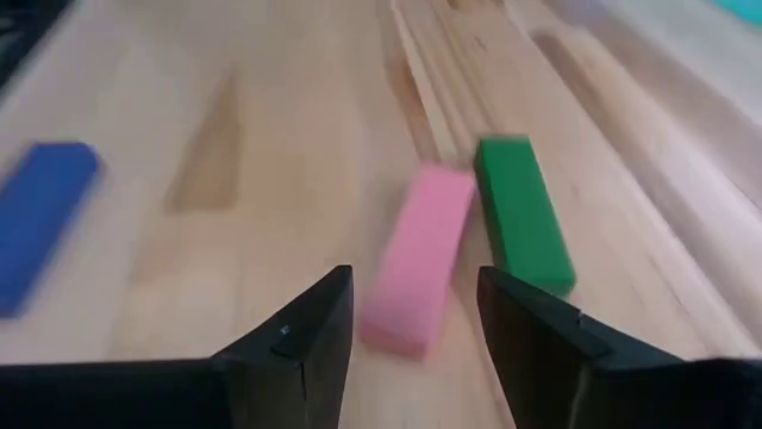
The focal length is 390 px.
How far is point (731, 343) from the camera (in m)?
0.13
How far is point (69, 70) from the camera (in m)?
0.23
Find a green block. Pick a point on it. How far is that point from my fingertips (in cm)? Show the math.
Where the fingertips would meet: at (427, 282), depth ≈ 10.9 cm
Green block: at (522, 211), depth ≈ 15.0 cm
Ahead = object depth - fingertip depth = 15.0 - 10.9 = 4.1 cm
Right of the fingertips ≈ 4.1 cm
Down from the fingertips ≈ -2.0 cm
Straight-line distance = sqrt(ahead^2 + right^2 + down^2) = sqrt(4.1^2 + 4.1^2 + (-2.0)^2) = 6.1 cm
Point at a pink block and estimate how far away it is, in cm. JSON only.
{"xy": [418, 257], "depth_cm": 13.5}
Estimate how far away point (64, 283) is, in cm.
14.3
